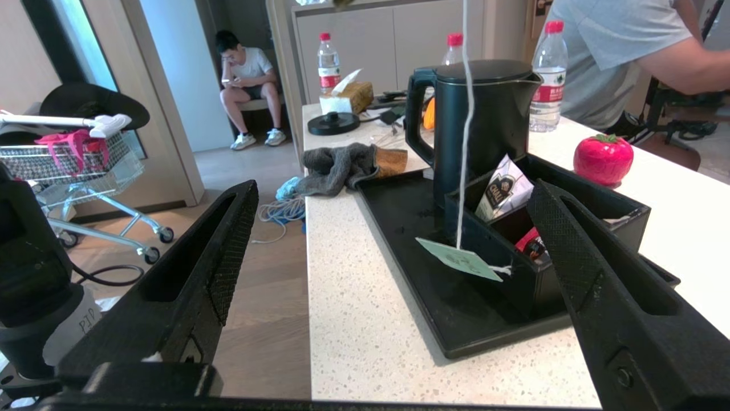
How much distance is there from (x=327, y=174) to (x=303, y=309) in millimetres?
1041

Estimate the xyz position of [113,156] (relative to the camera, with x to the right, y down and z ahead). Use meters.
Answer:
(-1.245, -0.255, 1.775)

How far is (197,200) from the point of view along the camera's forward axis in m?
2.581

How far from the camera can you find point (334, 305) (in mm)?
403

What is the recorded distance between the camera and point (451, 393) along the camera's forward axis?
296 millimetres

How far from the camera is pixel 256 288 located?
1.753m

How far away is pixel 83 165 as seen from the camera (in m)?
1.645

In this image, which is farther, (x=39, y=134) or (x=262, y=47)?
(x=262, y=47)

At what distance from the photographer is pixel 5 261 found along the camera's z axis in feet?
1.107

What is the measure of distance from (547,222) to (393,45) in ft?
7.039

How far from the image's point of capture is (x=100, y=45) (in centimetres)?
200.7

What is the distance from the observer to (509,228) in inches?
15.71

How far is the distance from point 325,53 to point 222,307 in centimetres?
109.0

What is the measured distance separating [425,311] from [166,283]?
1.002 feet

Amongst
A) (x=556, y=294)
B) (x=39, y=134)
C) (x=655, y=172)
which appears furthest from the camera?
(x=39, y=134)

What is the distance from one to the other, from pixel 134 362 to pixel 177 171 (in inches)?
105.47

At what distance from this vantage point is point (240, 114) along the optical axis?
3516 millimetres

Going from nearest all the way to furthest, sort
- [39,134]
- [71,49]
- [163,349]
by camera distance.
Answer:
[163,349], [39,134], [71,49]

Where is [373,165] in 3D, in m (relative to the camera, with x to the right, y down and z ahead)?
(0.009, -0.076, 0.652)

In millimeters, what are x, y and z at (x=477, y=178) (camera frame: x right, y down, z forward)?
(136, -38, 462)

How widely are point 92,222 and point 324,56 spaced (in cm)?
230.2

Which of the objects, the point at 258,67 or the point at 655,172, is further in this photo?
the point at 258,67

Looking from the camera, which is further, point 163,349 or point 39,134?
point 39,134
